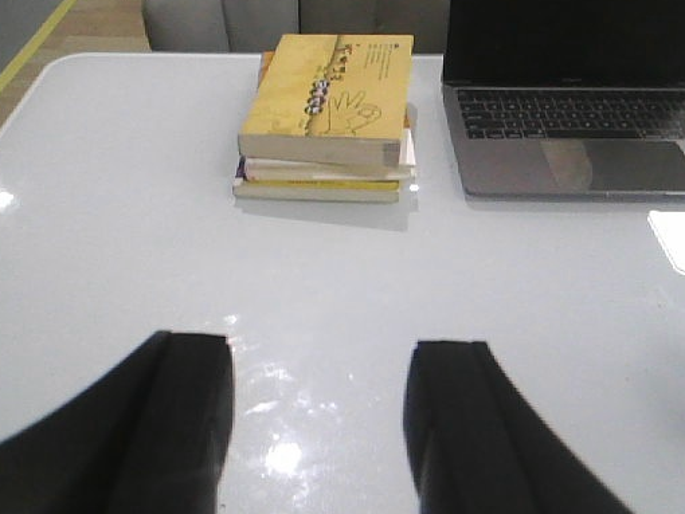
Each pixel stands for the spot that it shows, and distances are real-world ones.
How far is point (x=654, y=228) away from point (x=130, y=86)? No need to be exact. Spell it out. twenty-three inches
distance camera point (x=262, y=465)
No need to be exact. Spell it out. sixteen inches
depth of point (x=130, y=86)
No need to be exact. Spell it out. thirty inches
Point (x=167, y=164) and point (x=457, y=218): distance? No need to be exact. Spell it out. eleven inches
